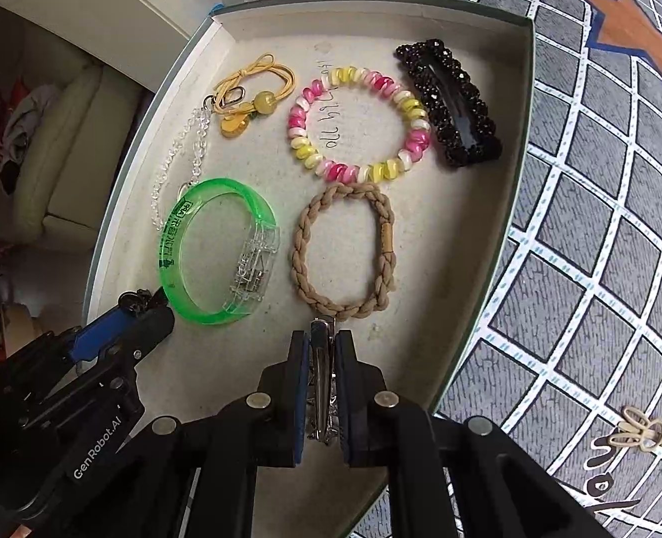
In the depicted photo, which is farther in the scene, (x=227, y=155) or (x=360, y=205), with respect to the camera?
(x=227, y=155)

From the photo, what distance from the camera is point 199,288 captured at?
0.16 metres

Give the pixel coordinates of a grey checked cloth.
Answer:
(601, 233)

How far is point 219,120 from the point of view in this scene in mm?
173

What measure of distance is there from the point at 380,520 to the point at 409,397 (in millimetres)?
77

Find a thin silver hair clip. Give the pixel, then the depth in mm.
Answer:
(321,382), 111 mm

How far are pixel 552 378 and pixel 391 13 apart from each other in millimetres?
199

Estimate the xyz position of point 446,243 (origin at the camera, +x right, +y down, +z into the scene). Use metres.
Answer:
(0.049, -0.011, 0.124)

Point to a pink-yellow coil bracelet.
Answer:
(359, 122)

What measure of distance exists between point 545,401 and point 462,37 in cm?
18.4

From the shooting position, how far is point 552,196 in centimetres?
11.1

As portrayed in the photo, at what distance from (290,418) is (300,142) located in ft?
0.41

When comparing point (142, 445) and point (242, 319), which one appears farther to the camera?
point (242, 319)

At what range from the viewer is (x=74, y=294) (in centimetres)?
109.7

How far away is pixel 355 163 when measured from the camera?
0.14 m

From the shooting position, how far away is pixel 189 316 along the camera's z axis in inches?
5.87

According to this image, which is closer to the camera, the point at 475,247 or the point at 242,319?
the point at 475,247

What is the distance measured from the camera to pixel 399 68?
13.6 centimetres

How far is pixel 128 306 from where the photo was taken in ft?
0.53

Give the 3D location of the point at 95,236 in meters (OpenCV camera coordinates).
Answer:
(-0.837, -0.112, 0.860)

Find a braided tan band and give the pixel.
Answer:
(344,250)

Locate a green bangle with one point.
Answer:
(217,248)

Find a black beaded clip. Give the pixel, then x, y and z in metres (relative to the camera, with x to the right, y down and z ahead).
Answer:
[450, 100], at (0.056, -0.077, 0.119)
